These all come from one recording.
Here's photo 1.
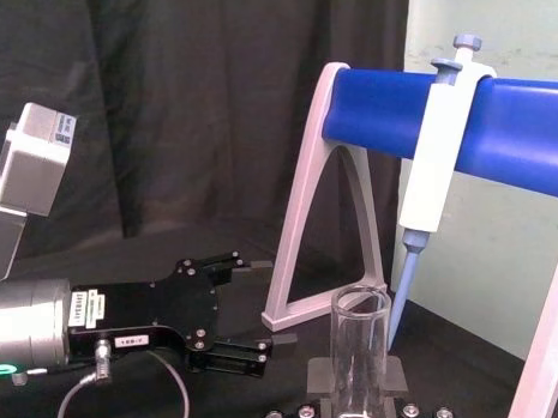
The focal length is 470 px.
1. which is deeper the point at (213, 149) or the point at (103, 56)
point at (213, 149)
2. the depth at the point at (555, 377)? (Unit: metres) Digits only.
0.262
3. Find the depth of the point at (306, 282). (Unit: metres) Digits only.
0.635
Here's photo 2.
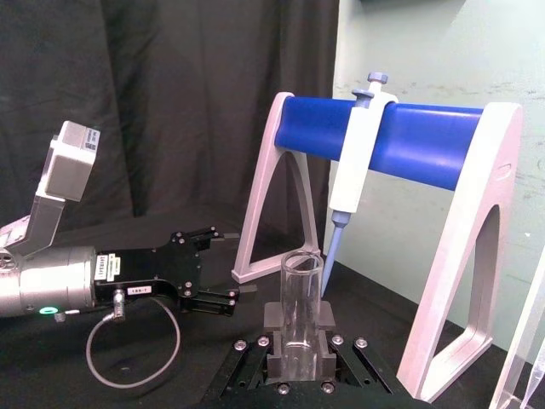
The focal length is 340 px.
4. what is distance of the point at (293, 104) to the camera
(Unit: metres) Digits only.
0.449
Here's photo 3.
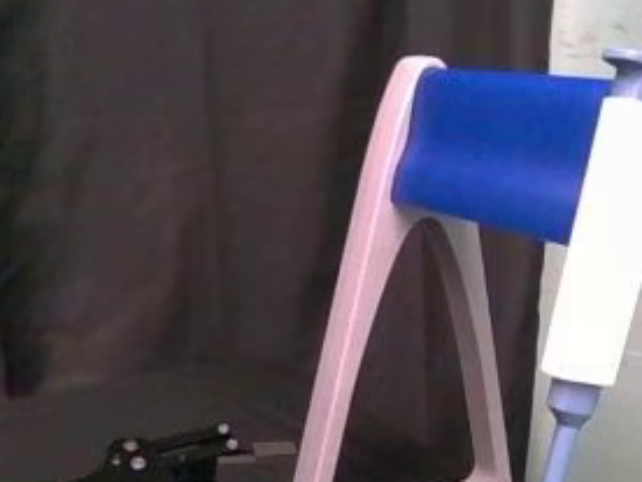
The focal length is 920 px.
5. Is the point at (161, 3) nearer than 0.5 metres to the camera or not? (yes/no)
no
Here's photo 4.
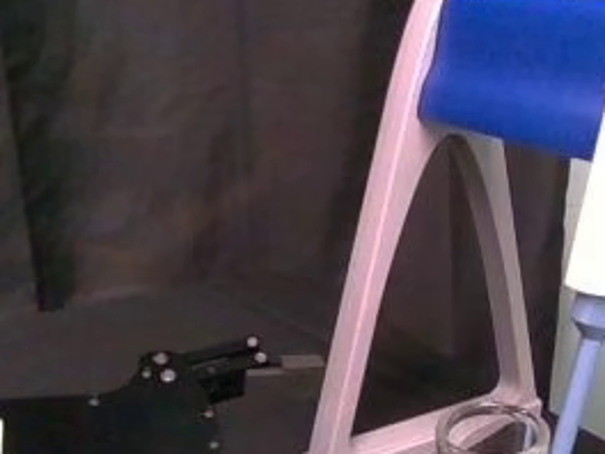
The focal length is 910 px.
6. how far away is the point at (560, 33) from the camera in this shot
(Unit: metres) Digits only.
0.389
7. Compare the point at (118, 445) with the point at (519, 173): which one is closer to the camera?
point at (118, 445)
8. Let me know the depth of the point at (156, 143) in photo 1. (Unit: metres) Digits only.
0.746
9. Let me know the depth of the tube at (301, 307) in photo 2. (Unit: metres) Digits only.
0.139
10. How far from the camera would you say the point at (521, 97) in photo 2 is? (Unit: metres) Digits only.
0.572
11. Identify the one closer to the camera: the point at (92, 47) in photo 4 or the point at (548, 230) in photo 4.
point at (92, 47) in photo 4
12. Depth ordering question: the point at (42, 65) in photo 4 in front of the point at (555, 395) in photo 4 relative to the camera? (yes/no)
yes
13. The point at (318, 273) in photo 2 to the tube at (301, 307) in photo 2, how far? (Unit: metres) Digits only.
0.016
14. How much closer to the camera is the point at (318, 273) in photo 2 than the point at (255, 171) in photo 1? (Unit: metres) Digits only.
0.692
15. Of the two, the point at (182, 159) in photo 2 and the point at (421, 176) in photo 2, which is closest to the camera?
point at (421, 176) in photo 2
